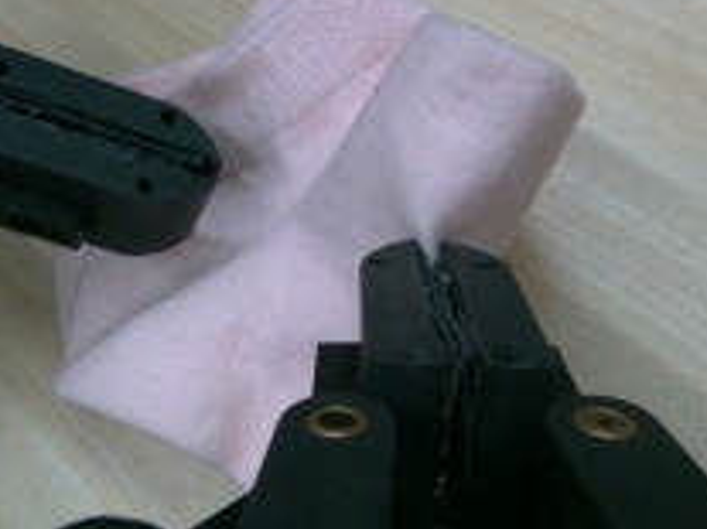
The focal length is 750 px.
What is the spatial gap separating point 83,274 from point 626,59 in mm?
126

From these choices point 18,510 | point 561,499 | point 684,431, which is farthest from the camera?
point 18,510

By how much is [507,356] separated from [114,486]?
104 mm

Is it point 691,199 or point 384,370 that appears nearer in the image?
point 384,370

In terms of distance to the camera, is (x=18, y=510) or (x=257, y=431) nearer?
(x=257, y=431)

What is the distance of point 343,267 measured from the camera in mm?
103

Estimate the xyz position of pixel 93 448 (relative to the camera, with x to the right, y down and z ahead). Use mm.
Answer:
(-54, 38, 155)

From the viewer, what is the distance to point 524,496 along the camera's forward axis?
0.075 metres

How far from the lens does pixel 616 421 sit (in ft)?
0.228

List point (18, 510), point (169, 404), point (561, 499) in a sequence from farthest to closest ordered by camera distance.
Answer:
1. point (18, 510)
2. point (169, 404)
3. point (561, 499)

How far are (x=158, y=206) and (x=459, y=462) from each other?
69mm

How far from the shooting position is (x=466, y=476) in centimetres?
7.5

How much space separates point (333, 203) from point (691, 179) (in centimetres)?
8.2

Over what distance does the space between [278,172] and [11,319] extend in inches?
3.23

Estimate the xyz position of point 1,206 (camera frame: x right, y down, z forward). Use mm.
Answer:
(-56, -9, 119)

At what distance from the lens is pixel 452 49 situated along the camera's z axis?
0.089 m

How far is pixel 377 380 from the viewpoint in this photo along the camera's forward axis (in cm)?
7.6

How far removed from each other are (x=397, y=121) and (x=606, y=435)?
1.80 inches

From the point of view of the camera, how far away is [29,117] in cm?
11.9

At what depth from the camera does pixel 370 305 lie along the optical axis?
0.279 ft

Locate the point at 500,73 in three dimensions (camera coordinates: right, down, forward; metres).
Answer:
(0.017, -0.023, 0.088)

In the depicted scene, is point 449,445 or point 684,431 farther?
point 684,431

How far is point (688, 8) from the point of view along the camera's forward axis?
0.523 ft
